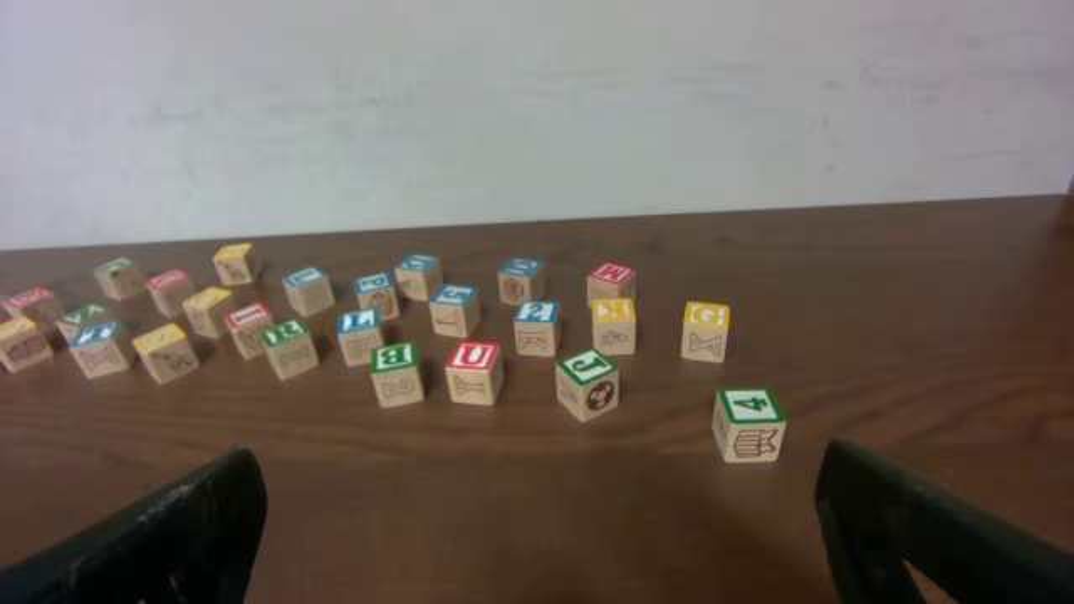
narrower than 6.7cm, the cube at pixel x=747, y=418? Return a boolean. -> true
